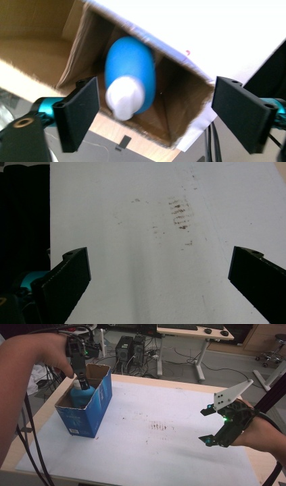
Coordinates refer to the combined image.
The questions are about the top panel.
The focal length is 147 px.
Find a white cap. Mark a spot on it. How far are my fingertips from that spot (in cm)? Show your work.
Where the fingertips would meet: pixel (155, 90), depth ~ 11.4 cm
White cap: pixel (123, 98), depth ~ 11.7 cm
Forward = object depth - fingertip depth = 11.7 - 11.4 = 0.3 cm
Right of the fingertips ~ -2.6 cm
Down from the fingertips ~ 0.6 cm
Total distance = sqrt(forward**2 + right**2 + down**2) = sqrt(0.3**2 + (-2.6)**2 + 0.6**2) = 2.7 cm
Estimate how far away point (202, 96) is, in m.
0.172
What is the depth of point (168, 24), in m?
0.283
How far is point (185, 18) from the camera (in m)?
0.278
